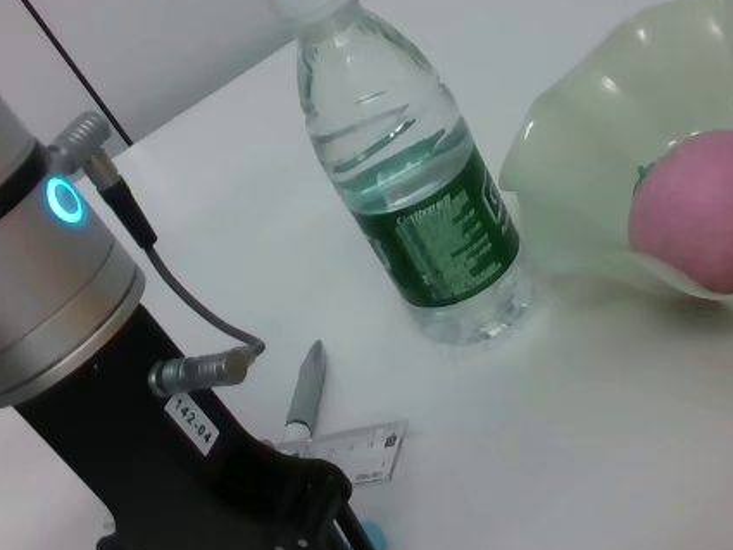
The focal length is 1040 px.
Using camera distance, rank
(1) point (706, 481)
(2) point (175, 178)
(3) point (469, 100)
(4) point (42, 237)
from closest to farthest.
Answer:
(4) point (42, 237), (1) point (706, 481), (3) point (469, 100), (2) point (175, 178)

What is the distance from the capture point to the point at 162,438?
0.991 ft

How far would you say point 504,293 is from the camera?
442 millimetres

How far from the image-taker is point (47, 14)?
79.5 cm

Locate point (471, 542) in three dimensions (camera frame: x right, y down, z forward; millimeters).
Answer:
(38, 96, 378)

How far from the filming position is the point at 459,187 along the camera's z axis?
412mm

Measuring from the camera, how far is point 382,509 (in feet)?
1.34

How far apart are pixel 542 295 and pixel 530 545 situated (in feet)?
0.42

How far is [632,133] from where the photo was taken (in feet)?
1.57

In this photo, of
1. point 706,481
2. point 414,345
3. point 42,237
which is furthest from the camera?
point 414,345

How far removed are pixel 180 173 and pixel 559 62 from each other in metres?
0.28

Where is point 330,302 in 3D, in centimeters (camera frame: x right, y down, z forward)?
(-1.8, 1.4, 53.4)

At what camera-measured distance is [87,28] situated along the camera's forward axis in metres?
0.81

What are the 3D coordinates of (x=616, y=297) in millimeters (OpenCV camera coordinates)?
(106, 10, 438)

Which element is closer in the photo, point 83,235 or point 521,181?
point 83,235

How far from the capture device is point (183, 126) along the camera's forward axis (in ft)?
2.64

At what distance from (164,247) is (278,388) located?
199mm

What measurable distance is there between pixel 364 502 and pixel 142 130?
52.3cm

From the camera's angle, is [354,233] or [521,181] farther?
[354,233]

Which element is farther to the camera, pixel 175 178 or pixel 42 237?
pixel 175 178

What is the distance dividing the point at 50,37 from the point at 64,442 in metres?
0.57

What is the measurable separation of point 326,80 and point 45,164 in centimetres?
13.5

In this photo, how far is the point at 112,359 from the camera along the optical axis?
11.51 inches
